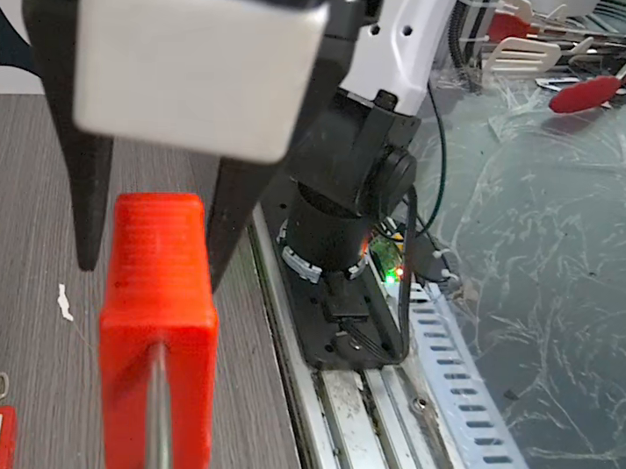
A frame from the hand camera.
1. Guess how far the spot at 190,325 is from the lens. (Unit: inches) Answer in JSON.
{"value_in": 4}
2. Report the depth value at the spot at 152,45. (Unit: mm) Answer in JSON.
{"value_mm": 72}
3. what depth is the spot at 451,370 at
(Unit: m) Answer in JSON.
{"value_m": 0.45}
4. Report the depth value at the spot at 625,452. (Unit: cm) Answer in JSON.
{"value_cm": 44}
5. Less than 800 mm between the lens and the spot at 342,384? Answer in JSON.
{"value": true}
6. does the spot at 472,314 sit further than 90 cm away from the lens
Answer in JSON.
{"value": false}
